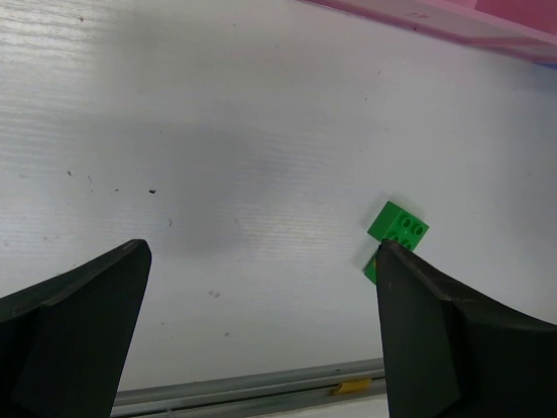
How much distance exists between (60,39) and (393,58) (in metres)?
0.211

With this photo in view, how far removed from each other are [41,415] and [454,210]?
1.129 ft

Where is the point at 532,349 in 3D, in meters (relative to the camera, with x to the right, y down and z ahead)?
(0.034, 0.019, 0.054)

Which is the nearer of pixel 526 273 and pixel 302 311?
pixel 302 311

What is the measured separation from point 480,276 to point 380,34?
263 millimetres

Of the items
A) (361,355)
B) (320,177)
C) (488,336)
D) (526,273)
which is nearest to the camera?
(488,336)

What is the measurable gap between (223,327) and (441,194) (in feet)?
0.699

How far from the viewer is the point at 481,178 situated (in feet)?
1.157

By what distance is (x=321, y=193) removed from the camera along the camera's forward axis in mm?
298

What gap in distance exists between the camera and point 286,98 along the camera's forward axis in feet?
0.861

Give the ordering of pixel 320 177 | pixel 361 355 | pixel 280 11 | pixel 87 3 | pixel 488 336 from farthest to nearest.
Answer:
1. pixel 361 355
2. pixel 320 177
3. pixel 280 11
4. pixel 87 3
5. pixel 488 336

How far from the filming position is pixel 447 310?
0.273 ft

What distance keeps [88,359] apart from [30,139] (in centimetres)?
16.6

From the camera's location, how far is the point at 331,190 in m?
0.301

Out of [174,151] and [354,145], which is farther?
[354,145]

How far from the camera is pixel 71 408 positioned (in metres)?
0.094

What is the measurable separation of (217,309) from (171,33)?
0.638 ft

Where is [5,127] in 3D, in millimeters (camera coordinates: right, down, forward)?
(-150, -45, 211)

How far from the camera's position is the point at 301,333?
0.342m

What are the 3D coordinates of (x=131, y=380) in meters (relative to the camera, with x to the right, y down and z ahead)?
(-0.113, 0.131, 0.299)

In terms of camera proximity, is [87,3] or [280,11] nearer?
[87,3]

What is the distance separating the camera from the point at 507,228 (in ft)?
1.276

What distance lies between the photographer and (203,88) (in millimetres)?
241
